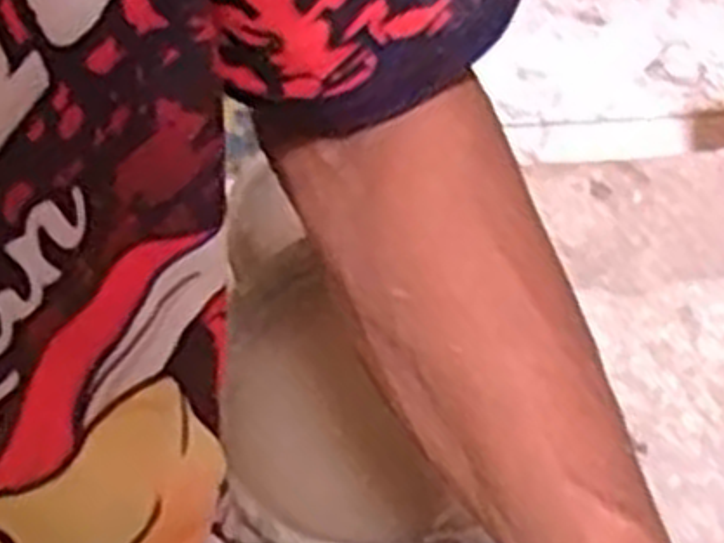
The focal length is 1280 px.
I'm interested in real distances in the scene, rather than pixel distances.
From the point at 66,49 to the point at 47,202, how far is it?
34 mm

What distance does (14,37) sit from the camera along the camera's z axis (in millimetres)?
240

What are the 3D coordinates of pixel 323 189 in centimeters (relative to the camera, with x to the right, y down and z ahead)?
(-1.3, -2.7, 43.0)

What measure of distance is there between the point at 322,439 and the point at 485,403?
1.465 feet

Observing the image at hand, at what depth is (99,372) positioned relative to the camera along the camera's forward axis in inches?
12.85

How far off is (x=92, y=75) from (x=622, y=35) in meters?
1.503

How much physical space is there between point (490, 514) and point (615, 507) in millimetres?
42

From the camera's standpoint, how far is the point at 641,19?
1.681m

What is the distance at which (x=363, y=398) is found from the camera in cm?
84.8

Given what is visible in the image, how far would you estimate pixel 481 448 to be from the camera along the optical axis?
39.3 cm

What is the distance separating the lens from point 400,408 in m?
0.421

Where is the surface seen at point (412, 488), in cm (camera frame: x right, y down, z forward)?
(3.1, 13.6, 81.7)

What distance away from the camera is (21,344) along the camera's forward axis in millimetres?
282

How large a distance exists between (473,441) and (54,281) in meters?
0.160

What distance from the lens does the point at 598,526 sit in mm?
371

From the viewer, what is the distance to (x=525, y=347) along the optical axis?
39.3 cm

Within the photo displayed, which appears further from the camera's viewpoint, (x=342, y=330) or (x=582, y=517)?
(x=342, y=330)

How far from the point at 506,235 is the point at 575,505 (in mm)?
86

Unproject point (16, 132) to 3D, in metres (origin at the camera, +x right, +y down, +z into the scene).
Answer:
(-0.068, -0.027, 0.249)
